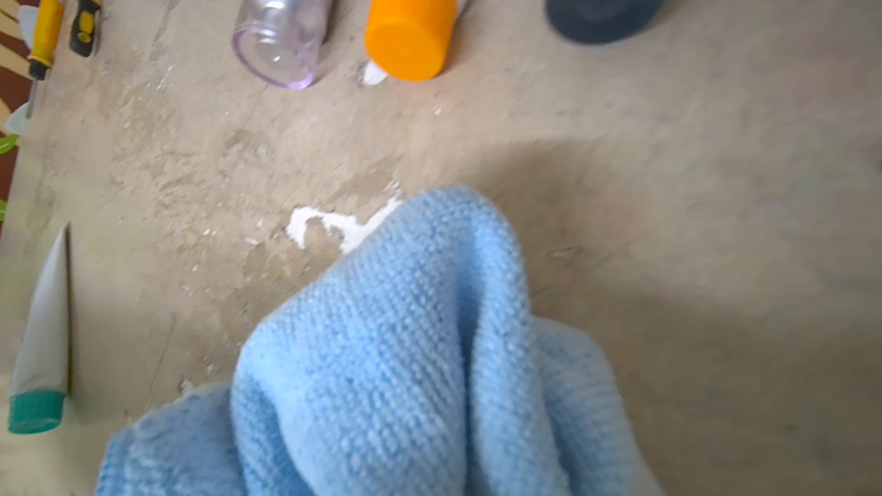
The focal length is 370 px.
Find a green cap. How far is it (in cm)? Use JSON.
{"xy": [35, 408], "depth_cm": 24.9}
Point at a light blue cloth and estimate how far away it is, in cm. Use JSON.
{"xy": [372, 433], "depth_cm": 6.5}
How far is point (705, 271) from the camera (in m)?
0.085
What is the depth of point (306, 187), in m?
0.162
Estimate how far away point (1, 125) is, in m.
0.479
